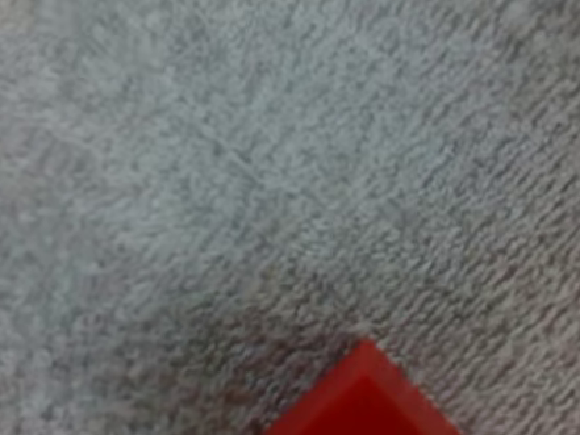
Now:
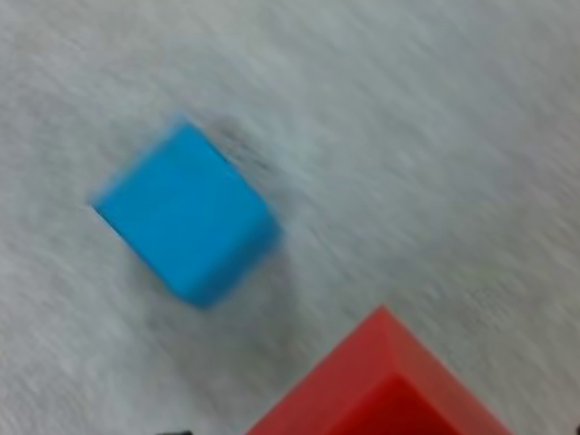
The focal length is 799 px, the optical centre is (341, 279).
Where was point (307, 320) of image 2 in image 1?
out of view
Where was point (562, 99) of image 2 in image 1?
out of view
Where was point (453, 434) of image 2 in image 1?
on the gripper
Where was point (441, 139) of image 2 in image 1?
out of view
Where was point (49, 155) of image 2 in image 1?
out of view
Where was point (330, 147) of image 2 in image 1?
out of view
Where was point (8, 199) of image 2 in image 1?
out of view
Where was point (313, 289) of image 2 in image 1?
out of view
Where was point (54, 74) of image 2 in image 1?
out of view
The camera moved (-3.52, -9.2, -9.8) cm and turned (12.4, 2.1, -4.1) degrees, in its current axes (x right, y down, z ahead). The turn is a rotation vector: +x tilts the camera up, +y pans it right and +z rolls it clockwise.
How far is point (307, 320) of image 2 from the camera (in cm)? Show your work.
In image 1: out of view, so can't triangulate
Estimated depth ≈ 27.1 cm
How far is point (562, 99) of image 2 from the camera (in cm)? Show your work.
In image 1: out of view, so can't triangulate
Estimated depth ≈ 28.0 cm
